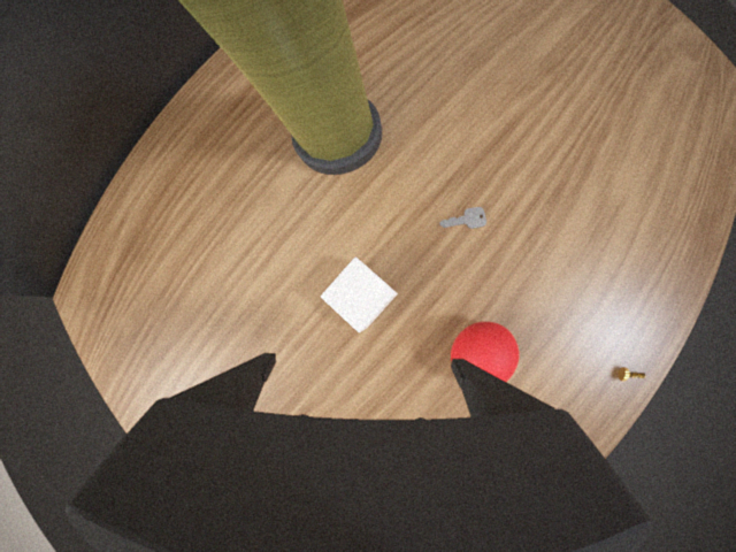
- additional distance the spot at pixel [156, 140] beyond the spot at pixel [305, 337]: 1.9 in
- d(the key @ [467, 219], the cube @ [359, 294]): 4.8 in
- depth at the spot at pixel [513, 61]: 11.5 in
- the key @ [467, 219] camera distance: 11.2 in
